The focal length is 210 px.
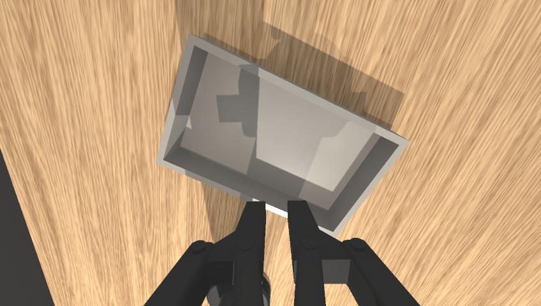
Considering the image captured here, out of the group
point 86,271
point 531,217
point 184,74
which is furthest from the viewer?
point 86,271

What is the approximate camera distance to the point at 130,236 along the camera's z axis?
11.19 inches

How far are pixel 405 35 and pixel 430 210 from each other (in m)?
0.19

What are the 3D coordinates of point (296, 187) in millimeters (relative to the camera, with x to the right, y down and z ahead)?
(29, 39, 233)

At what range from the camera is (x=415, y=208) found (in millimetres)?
235

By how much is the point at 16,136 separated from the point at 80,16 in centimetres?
16.6

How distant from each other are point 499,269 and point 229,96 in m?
0.39

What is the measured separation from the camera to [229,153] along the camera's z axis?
0.731 feet

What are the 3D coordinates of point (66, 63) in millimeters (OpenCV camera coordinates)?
(-198, -87, 203)

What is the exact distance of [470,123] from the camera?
0.646 feet

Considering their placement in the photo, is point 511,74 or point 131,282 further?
point 131,282

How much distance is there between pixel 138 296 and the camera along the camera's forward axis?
333mm

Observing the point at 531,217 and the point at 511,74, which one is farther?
the point at 531,217

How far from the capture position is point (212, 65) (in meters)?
0.19

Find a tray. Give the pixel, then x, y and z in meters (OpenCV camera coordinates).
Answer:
(271,138), at (0.001, -0.015, 0.213)

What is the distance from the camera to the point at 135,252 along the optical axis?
0.967 ft

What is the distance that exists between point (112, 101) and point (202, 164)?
11.2 cm

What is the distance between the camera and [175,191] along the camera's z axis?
0.822ft
